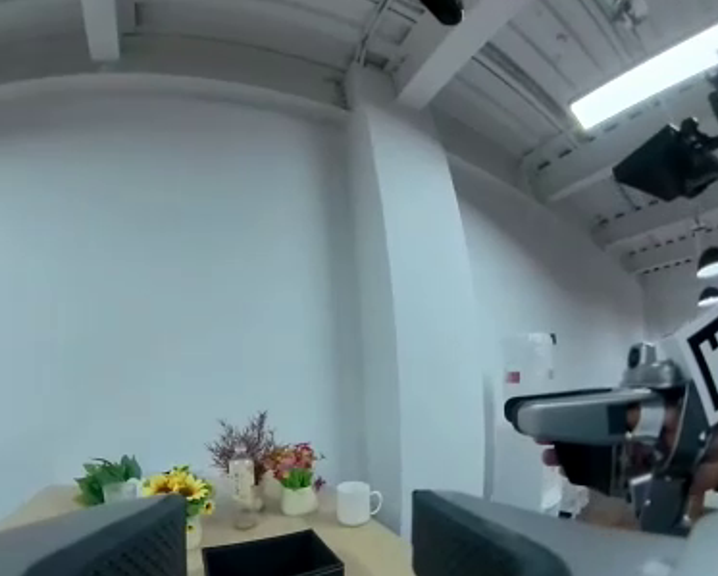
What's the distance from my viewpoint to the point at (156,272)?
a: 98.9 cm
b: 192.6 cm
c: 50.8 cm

a

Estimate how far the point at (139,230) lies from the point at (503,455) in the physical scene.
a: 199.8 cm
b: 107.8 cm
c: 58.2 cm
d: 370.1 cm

a

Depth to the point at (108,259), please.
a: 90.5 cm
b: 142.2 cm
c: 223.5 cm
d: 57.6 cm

a

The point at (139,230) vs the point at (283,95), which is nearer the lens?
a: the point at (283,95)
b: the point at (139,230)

b

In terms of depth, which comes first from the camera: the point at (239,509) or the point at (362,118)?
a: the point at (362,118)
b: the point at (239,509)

b

